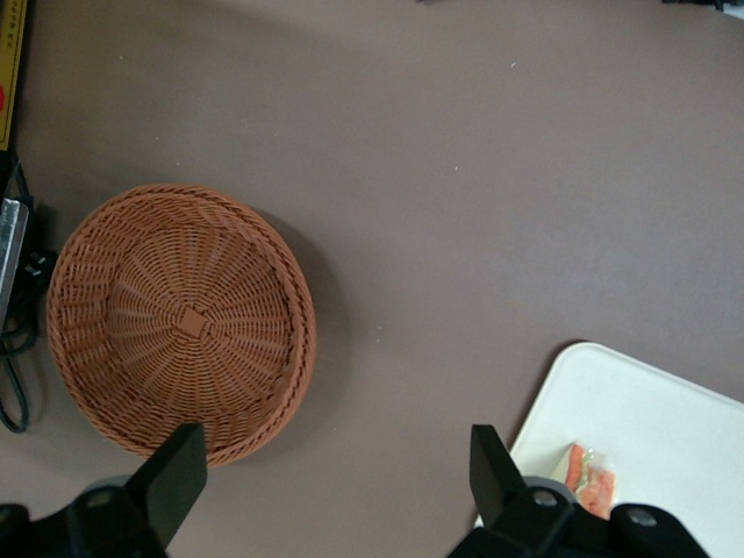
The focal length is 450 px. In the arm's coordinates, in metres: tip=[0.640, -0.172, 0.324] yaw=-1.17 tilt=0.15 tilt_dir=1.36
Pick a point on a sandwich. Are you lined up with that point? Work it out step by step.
Sandwich: at (592, 479)
Where the gripper would land: (399, 310)
Gap right in the picture ≈ 0.188 m
Gap up in the picture ≈ -0.161 m
Picture right, in the arm's axes = (cos(yaw), sin(yaw)) = (cos(-1.17), sin(-1.17)) = (0.390, -0.921)
Picture up, in the arm's axes = (-sin(yaw), cos(yaw)) = (0.921, 0.390)
Move = gap right × picture right + gap up × picture up = 0.188 × (0.390, -0.921) + (-0.161) × (0.921, 0.390) = (-0.075, -0.236) m
Target = tip + move = (0.640, -0.172) + (-0.075, -0.236) = (0.565, -0.408) m
Distance to move = √((-0.075)² + (-0.236)²) = 0.248 m
Lined up (within 0.02 m)? 0.248 ≥ 0.02, so no
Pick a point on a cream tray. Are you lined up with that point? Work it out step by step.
Cream tray: at (651, 407)
Where the gripper would land: (399, 310)
Gap right in the picture ≈ 0.256 m
Gap up in the picture ≈ -0.100 m
Picture right, in the arm's axes = (cos(yaw), sin(yaw)) = (cos(-1.17), sin(-1.17)) = (0.390, -0.921)
Picture up, in the arm's axes = (-sin(yaw), cos(yaw)) = (0.921, 0.390)
Move = gap right × picture right + gap up × picture up = 0.256 × (0.390, -0.921) + (-0.100) × (0.921, 0.390) = (0.008, -0.275) m
Target = tip + move = (0.640, -0.172) + (0.008, -0.275) = (0.648, -0.447) m
Distance to move = √(0.008² + (-0.275)²) = 0.275 m
Lined up (within 0.02 m)? 0.275 ≥ 0.02, so no
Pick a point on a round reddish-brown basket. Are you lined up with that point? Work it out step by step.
Round reddish-brown basket: at (180, 320)
Where the gripper would land: (399, 310)
Gap right in the picture ≈ -0.241 m
Gap up in the picture ≈ -0.010 m
Picture right, in the arm's axes = (cos(yaw), sin(yaw)) = (cos(-1.17), sin(-1.17)) = (0.390, -0.921)
Picture up, in the arm's axes = (-sin(yaw), cos(yaw)) = (0.921, 0.390)
Move = gap right × picture right + gap up × picture up = -0.241 × (0.390, -0.921) + (-0.010) × (0.921, 0.390) = (-0.103, 0.218) m
Target = tip + move = (0.640, -0.172) + (-0.103, 0.218) = (0.537, 0.046) m
Distance to move = √((-0.103)² + 0.218²) = 0.241 m
Lined up (within 0.02 m)? 0.241 ≥ 0.02, so no
